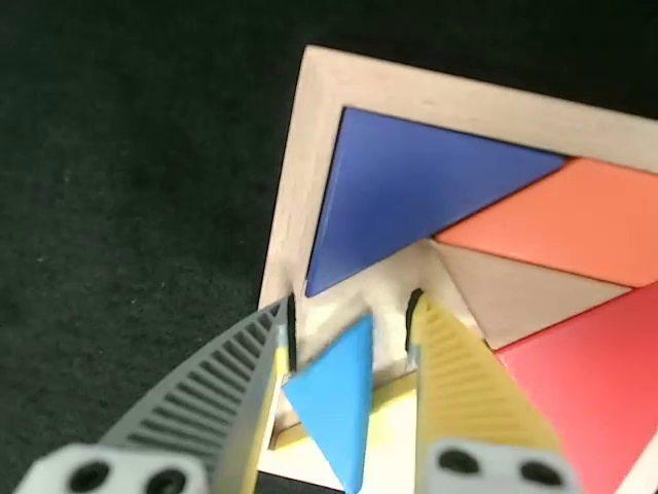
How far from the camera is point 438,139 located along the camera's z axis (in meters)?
0.104

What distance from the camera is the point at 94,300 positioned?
0.137 m

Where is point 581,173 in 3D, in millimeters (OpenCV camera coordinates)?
(58, -15, 103)

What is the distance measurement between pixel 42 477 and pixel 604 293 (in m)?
0.121

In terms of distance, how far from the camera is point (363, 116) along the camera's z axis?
10.3 cm

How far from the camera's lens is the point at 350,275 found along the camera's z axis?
0.120 m

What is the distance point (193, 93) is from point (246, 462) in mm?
82

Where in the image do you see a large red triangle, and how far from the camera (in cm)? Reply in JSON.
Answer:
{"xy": [596, 382], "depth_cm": 12.2}

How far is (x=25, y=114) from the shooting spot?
0.117m

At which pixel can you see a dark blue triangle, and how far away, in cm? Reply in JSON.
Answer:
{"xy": [411, 189], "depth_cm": 10.9}

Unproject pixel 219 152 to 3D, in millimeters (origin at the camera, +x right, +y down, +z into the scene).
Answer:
(-25, -22, 117)

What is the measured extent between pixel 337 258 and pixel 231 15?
0.061m

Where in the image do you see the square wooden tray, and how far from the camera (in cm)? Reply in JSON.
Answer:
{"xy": [303, 144], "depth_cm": 10.8}

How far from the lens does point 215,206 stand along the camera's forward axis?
12.3 centimetres

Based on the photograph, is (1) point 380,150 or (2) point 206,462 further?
(1) point 380,150

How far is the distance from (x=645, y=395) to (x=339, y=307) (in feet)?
0.273

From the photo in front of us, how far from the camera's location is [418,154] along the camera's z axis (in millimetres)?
106

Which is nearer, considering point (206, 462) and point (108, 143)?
point (206, 462)

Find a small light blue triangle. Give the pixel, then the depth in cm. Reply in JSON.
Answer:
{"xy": [339, 402], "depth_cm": 12.7}

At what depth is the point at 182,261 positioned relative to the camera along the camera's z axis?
5.13 inches

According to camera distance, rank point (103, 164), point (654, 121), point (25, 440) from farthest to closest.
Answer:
1. point (25, 440)
2. point (103, 164)
3. point (654, 121)
